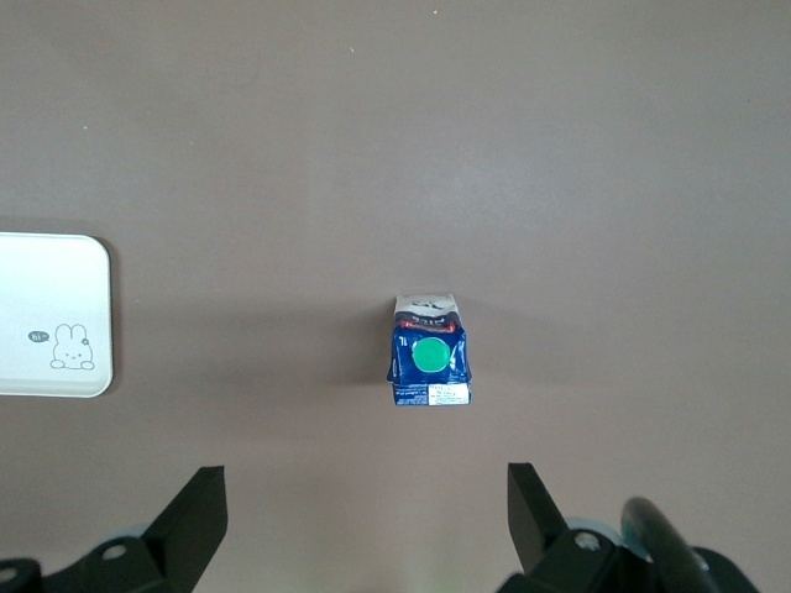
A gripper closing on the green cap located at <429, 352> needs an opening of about 34 mm.
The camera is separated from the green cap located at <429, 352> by 441 mm.
